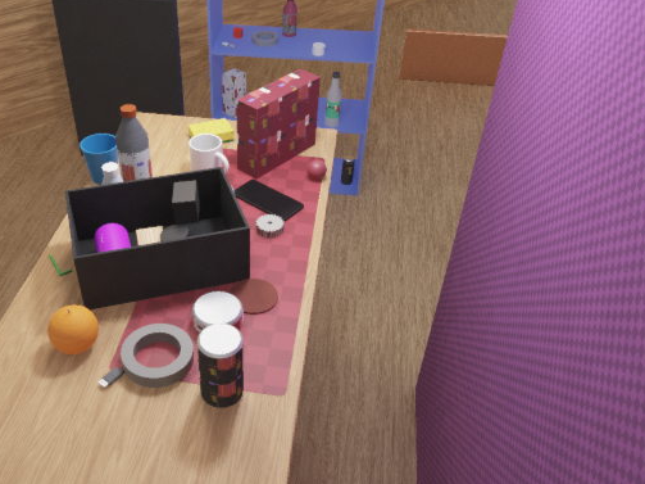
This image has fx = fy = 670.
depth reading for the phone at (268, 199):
141 cm.
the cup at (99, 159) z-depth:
137 cm.
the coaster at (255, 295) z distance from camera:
119 cm.
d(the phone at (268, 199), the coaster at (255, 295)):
29 cm.
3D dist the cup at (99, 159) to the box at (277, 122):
39 cm.
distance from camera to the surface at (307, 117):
152 cm.
